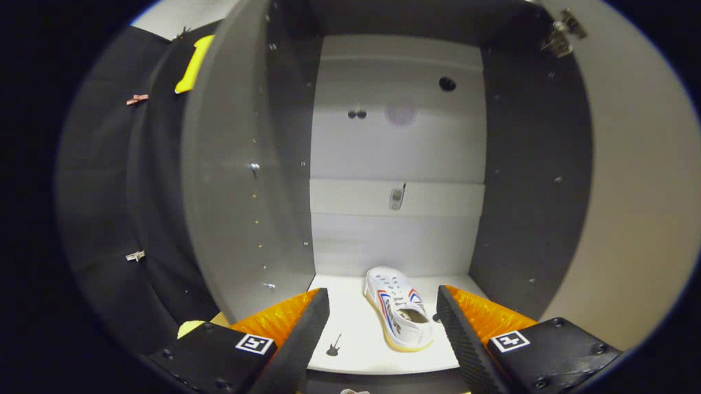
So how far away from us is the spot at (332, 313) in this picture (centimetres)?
Somewhere near 31 centimetres.
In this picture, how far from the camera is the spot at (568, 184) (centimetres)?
Looks like 16 centimetres.
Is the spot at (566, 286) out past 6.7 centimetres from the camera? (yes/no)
Yes.
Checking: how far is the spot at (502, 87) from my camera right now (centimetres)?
Looks like 28 centimetres.
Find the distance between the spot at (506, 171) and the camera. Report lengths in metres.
Its depth is about 0.31 metres.
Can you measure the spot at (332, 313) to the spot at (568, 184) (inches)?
Close to 15 inches.
